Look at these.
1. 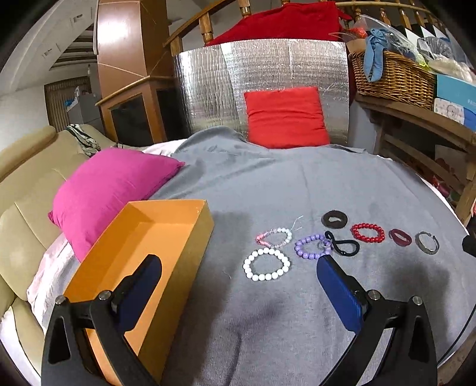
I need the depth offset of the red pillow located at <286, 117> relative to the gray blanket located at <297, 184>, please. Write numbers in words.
thirty-six centimetres
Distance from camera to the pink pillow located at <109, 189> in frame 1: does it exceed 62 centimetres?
no
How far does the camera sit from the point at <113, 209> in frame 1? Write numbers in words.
thirty-five centimetres
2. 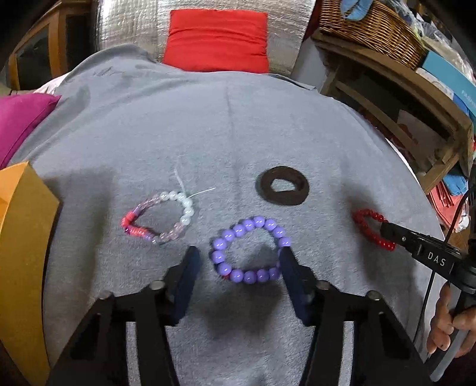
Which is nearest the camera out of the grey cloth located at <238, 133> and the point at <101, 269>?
the point at <101, 269>
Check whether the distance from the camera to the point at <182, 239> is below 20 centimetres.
yes
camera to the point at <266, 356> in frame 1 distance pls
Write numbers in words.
sixteen centimetres
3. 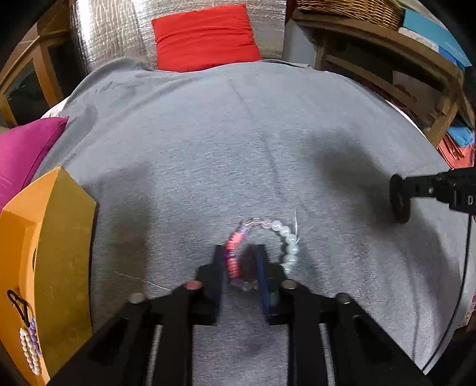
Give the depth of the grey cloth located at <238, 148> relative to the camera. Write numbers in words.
nineteen centimetres
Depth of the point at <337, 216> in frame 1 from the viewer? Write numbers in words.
thirty-two centimetres
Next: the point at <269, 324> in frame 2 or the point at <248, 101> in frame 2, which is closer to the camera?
the point at <269, 324> in frame 2
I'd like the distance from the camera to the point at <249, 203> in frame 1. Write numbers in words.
forty-one centimetres
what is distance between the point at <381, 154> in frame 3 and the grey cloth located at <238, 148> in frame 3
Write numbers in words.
twenty centimetres
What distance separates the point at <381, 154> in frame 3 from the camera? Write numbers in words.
nineteen centimetres
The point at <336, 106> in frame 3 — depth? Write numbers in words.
twenty-six centimetres
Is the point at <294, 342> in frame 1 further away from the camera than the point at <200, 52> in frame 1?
no
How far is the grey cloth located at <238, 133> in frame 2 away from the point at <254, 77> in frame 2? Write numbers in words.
thirty-five centimetres
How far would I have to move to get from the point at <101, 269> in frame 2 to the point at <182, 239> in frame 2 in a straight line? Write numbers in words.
seven centimetres
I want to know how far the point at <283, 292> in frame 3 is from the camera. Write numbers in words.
seven centimetres
